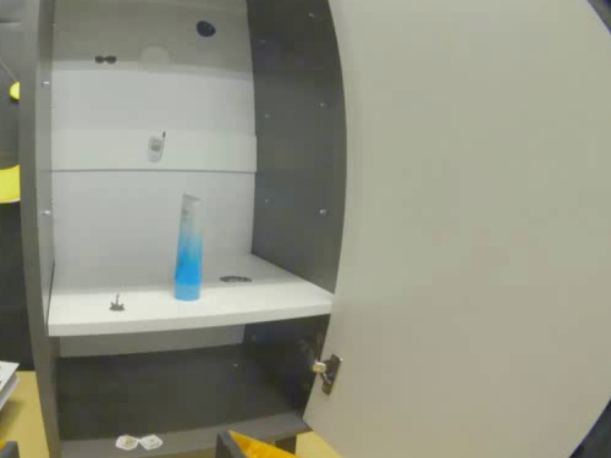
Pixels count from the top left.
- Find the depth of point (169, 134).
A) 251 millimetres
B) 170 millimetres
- B)
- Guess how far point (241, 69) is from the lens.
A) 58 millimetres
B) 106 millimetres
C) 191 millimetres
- C)
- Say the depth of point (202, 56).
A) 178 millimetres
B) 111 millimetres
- A)
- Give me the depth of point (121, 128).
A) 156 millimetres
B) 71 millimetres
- A)
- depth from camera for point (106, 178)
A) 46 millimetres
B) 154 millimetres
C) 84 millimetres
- B)
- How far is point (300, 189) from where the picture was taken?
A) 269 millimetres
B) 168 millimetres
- B)
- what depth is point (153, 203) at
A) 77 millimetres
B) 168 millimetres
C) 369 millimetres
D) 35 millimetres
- B)
